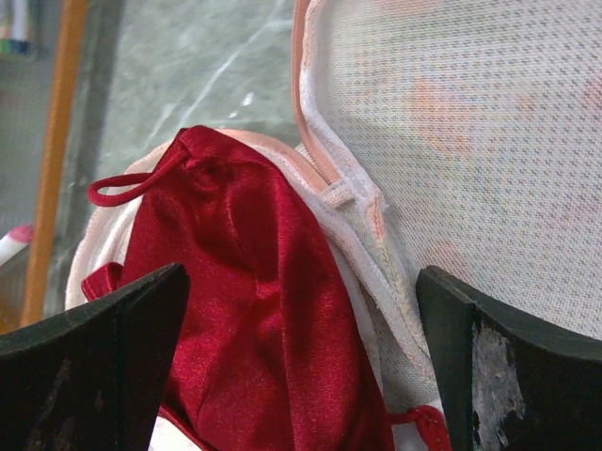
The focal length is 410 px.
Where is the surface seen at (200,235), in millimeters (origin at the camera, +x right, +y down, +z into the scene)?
(-45, 4, 185)

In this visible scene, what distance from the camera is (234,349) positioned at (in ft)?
0.568

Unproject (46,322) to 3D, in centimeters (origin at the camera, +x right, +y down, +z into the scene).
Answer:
(-5.8, 2.2, 9.5)

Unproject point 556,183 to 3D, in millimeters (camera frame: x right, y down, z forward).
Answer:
(82, -13, 127)

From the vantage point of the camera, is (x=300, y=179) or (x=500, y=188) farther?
(x=300, y=179)

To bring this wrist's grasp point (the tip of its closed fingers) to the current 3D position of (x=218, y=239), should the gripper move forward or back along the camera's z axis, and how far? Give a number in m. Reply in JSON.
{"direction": "forward", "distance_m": 0.032}

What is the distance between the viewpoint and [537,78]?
128mm

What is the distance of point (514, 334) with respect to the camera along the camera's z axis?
0.256 ft

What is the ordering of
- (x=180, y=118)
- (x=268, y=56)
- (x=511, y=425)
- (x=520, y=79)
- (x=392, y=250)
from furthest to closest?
(x=180, y=118) > (x=268, y=56) > (x=392, y=250) > (x=520, y=79) > (x=511, y=425)

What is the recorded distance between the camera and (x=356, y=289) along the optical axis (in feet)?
0.525

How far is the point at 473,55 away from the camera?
5.42 inches

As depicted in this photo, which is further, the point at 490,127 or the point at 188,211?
the point at 188,211

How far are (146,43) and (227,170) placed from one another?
0.111 metres

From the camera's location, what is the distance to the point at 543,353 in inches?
2.56

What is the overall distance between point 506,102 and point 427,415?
0.114 metres

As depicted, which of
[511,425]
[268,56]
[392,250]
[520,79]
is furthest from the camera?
[268,56]

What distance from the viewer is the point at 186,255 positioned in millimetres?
185

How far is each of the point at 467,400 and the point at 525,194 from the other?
0.072m

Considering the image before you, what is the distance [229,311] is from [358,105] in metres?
0.101

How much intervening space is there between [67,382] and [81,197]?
222 millimetres

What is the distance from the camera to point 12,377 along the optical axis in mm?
66

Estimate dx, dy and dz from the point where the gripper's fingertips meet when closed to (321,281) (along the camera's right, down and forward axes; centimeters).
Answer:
(0.7, 0.3, 0.1)

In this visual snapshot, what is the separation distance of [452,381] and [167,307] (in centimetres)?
8.7

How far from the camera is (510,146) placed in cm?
13.3

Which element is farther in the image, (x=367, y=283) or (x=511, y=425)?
(x=367, y=283)

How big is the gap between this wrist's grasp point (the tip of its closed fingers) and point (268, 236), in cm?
2.5

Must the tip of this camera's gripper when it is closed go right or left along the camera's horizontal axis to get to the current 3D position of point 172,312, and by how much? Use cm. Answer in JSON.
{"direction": "left", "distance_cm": 4.2}
